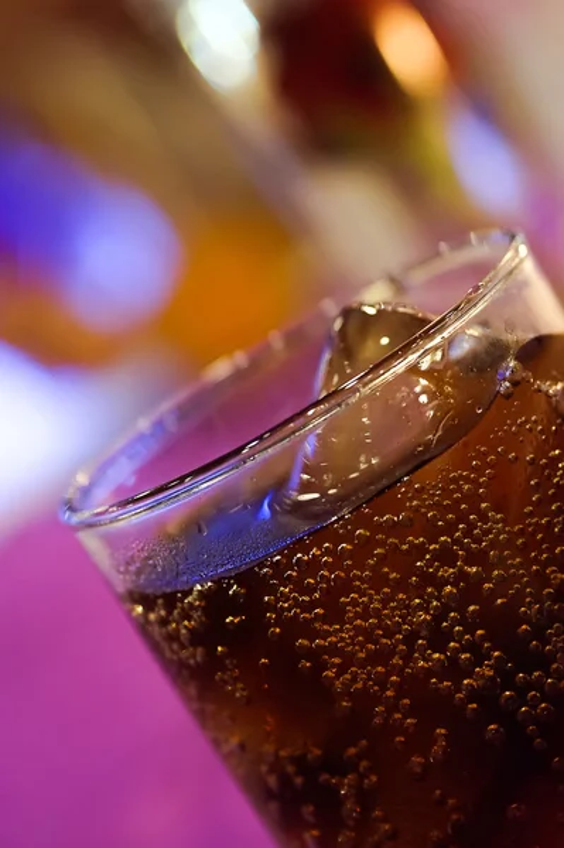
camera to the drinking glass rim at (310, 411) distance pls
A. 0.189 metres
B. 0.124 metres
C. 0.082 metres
A
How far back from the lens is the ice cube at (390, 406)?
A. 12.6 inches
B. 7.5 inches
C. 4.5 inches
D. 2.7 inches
B
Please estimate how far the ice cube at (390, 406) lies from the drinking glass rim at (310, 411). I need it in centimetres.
1.1 centimetres
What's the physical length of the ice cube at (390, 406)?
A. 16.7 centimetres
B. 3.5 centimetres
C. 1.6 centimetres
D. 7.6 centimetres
B
